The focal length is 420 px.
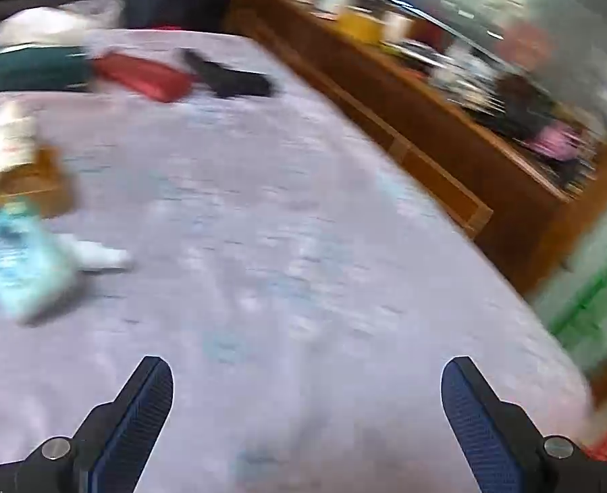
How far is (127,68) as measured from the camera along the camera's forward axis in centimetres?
50.4

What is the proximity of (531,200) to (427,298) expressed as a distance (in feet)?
1.151

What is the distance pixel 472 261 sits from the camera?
1.555ft

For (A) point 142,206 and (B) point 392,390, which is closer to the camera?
(B) point 392,390

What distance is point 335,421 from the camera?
0.268 meters

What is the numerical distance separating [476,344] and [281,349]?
19.9 cm

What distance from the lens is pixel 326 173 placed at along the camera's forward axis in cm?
49.6

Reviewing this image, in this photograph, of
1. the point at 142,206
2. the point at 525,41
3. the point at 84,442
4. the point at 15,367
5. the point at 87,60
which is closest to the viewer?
the point at 84,442

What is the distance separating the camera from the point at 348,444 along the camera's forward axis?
257mm

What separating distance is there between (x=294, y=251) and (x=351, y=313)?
7.8cm

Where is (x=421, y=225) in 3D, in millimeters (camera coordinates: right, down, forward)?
(143, -26, 488)

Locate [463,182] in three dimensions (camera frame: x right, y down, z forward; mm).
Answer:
(283, -113, 690)

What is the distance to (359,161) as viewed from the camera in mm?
549

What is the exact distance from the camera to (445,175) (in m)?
0.713

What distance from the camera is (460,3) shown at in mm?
755

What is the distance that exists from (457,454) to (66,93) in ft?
1.774

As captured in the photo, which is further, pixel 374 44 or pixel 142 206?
pixel 374 44
